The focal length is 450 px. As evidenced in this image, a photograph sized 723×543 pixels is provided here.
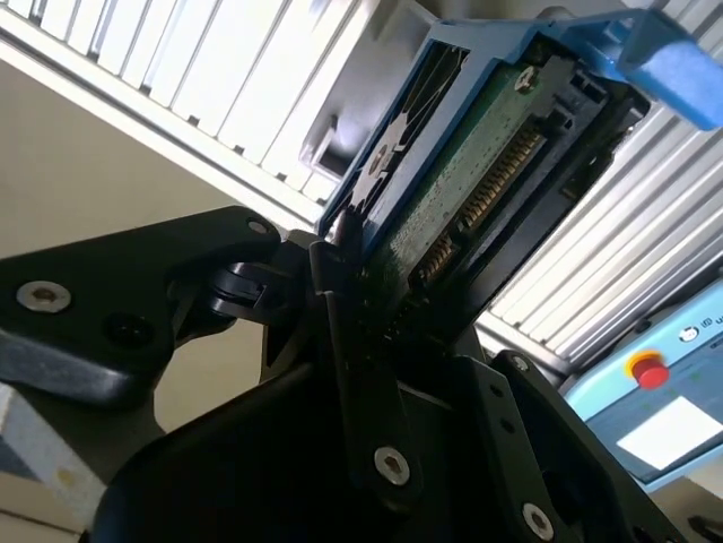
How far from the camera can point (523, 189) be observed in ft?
0.321

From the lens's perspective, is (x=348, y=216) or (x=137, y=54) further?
(x=137, y=54)

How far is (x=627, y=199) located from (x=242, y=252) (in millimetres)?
388

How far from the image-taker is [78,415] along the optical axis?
63mm

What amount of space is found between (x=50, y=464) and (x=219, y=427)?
0.89 inches

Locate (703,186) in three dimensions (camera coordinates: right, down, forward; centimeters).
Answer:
(29.5, -7.1, 37.9)

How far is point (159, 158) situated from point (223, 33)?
0.375 feet

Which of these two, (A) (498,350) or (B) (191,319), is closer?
(B) (191,319)

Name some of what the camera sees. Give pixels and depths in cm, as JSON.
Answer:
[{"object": "red button", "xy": [646, 369], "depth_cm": 41.7}, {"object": "control pendant", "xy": [611, 403], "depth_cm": 46.6}]

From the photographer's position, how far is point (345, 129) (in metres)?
0.349

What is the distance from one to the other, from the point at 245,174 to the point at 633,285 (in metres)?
0.378

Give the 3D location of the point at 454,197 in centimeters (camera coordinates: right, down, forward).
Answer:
(2.3, -1.7, 10.7)

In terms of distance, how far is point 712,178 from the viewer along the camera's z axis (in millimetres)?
376

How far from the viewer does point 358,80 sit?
33.1 centimetres

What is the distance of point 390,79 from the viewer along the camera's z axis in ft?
1.085

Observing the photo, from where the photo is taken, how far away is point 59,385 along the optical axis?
0.063 m

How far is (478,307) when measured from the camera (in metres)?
0.110

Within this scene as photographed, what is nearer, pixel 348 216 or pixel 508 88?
pixel 508 88
